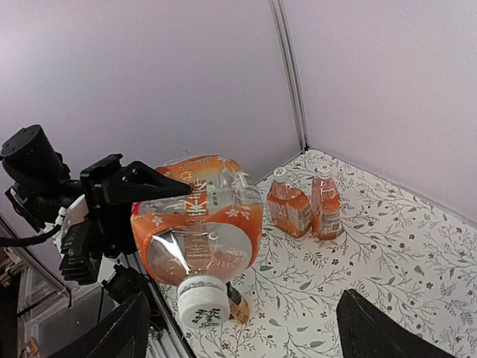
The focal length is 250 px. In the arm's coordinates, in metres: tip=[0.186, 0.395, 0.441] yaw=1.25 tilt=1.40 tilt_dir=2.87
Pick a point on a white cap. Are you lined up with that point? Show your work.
White cap: at (203, 300)
Going straight down, the gripper lands: below the image
Offset right in the image ~ -0.027 m
Offset up in the image ~ 0.018 m
Image right, in the arm's axes = (cos(yaw), sin(yaw)) = (cos(1.25), sin(1.25)) = (0.315, 0.949)
Image up, in the arm's axes = (-sin(yaw), cos(yaw)) = (-0.949, 0.315)
Move = offset right * image right + offset up * image up = -0.027 * (0.315, 0.949) + 0.018 * (-0.949, 0.315) = (-0.026, -0.020) m
New position = tip + move = (0.186, 0.395) + (-0.026, -0.020) = (0.160, 0.375) m
Length of the move = sqrt((-0.026)**2 + (-0.020)**2) = 0.033 m
Lined up (within 0.02 m)? 0.033 >= 0.02, so no
